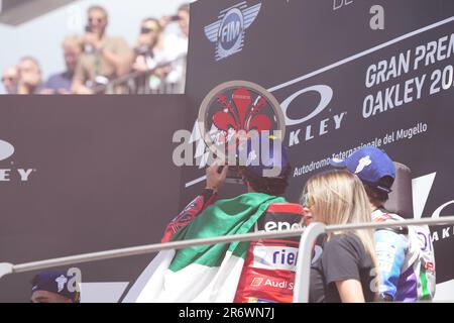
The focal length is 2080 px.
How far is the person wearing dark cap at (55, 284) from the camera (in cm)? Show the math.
Opposite edges: (31, 287), (78, 287)
Real span ≈ 23.3 cm
Span in pixels = 78 - 31 = 47 px
Depth = focal length · real span / span in pixels = 2080 · 23.3 / 47 = 1031.1 cm
